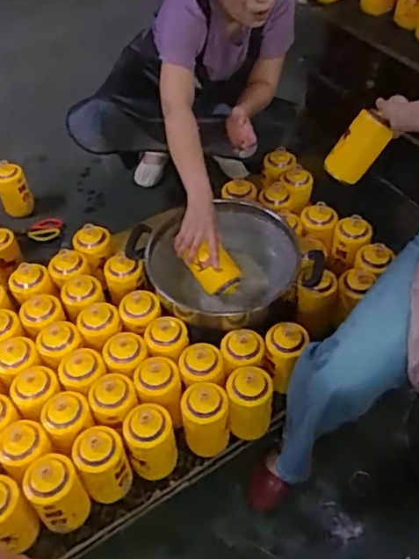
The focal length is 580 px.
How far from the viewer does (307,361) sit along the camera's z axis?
0.984 meters

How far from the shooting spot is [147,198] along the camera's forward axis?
77.83 inches

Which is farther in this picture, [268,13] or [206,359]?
[268,13]

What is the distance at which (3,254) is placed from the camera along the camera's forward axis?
1622 millimetres

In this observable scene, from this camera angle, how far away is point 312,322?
1.353m

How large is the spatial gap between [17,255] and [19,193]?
0.316 metres

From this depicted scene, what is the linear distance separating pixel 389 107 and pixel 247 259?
18.14 inches

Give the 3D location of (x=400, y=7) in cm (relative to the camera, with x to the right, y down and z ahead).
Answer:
(54.6, -77.5, 161.7)

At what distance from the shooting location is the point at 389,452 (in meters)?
1.273

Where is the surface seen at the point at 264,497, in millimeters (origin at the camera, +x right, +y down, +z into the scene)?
(116, 452, 1223)

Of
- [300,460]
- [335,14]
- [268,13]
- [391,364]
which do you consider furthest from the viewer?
[335,14]

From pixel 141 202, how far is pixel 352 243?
0.842 m

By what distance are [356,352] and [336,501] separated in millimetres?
485

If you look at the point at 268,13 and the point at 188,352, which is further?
the point at 268,13

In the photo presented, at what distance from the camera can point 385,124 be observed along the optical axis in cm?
127.3

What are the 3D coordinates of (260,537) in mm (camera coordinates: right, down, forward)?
(103, 520, 1188)

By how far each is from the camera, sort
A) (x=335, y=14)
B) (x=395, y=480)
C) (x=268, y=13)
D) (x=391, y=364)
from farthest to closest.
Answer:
(x=335, y=14) → (x=268, y=13) → (x=395, y=480) → (x=391, y=364)

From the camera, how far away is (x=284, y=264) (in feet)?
4.613

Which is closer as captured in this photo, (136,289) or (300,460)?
(300,460)

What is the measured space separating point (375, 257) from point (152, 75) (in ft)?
3.103

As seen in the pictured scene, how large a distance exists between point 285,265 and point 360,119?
14.93 inches

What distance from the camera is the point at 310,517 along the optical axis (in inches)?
47.90

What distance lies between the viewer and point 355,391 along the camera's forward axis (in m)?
0.952
